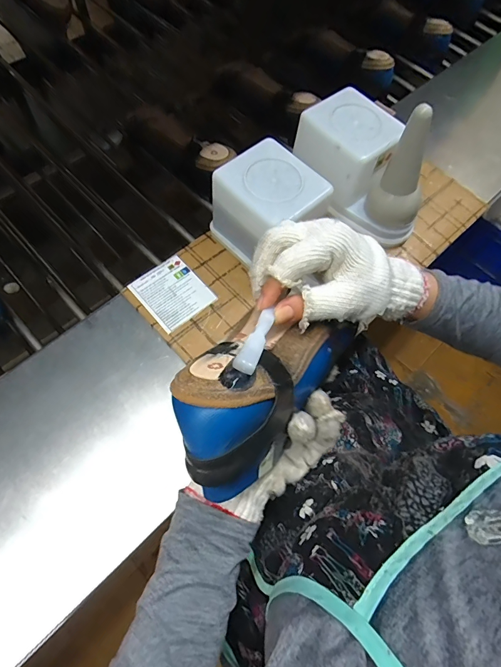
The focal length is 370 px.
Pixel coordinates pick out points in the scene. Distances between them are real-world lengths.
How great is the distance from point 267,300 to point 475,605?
19.6cm

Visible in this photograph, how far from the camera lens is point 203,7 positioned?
81.2cm

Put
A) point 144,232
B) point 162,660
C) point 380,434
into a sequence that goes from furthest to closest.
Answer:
point 144,232 > point 380,434 > point 162,660

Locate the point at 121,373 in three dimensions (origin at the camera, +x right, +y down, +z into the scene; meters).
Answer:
(-0.147, 0.046, 0.422)

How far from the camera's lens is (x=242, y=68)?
645 millimetres

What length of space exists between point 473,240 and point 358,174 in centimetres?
100.1

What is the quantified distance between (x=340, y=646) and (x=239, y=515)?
13.4cm

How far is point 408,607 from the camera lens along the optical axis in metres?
0.160

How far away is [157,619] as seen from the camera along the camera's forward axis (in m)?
0.265

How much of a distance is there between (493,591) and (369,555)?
0.196 feet

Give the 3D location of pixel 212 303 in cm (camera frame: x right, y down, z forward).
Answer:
(-4.7, -3.7, 45.9)

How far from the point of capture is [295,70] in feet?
2.473

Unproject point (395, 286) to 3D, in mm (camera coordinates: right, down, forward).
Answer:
(114, -37, 293)

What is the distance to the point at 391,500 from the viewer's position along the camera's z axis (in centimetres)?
22.0

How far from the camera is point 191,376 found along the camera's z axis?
22.1 centimetres

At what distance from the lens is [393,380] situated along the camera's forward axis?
0.575 meters

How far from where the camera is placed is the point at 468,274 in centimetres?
127.9

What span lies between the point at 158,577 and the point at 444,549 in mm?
206

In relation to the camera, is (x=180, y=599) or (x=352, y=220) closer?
(x=180, y=599)

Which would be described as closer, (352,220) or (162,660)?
(162,660)

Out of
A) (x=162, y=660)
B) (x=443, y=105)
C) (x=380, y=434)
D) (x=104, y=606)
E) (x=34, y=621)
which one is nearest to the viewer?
(x=162, y=660)

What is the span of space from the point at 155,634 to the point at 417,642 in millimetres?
197

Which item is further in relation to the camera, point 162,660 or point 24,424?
point 24,424
